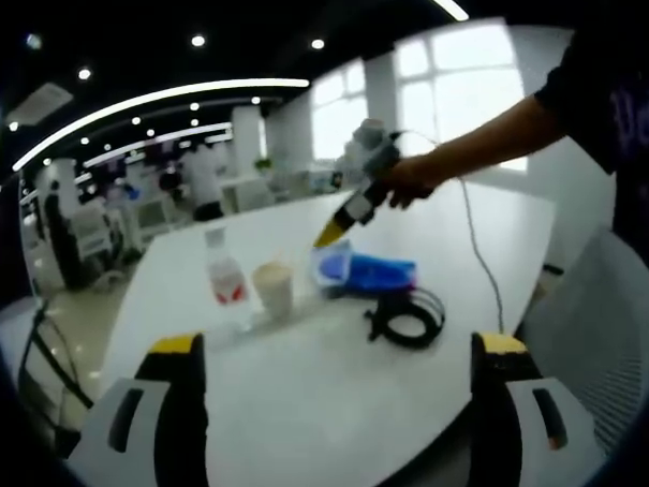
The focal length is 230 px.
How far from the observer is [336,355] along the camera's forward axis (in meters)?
0.292

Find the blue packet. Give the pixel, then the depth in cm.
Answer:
(367,272), 42.6 cm

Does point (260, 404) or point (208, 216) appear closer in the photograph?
point (260, 404)

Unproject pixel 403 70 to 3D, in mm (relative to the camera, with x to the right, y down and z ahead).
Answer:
(1058, -2378, 2317)

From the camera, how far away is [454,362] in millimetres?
244

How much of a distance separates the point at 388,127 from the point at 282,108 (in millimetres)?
3668

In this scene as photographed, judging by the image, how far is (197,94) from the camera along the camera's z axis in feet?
12.312

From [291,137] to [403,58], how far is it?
3557 mm

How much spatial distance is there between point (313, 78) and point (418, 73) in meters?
2.663

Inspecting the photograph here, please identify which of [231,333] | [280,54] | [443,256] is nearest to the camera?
[231,333]

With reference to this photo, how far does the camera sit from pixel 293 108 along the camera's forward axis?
485.0 centimetres

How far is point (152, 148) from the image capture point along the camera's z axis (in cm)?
228.4

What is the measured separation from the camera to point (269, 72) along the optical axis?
12.080ft

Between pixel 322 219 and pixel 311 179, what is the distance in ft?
7.993

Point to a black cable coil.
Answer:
[407, 316]

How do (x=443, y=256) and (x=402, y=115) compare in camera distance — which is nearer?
(x=443, y=256)

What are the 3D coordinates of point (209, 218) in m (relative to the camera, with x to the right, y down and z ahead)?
(-1.430, -0.308, 2.572)

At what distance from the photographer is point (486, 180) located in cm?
194.3

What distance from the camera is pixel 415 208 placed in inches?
38.50
